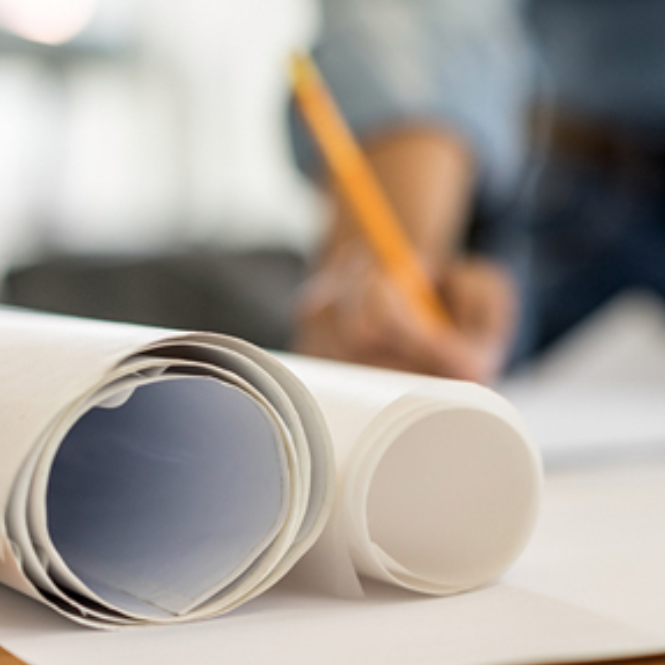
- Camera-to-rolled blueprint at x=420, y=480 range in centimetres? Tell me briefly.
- The rolled blueprint at x=420, y=480 sits 61.7 cm from the camera.
